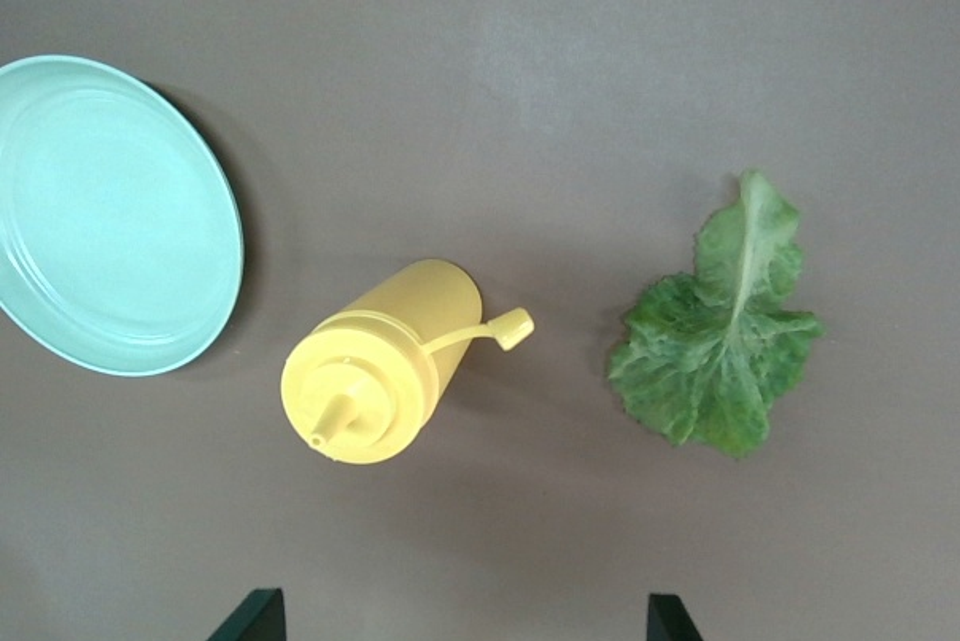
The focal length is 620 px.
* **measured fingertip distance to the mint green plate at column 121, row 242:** 39.0 cm
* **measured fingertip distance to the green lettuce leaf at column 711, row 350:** 26.1 cm
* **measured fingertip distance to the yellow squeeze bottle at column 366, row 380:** 11.0 cm
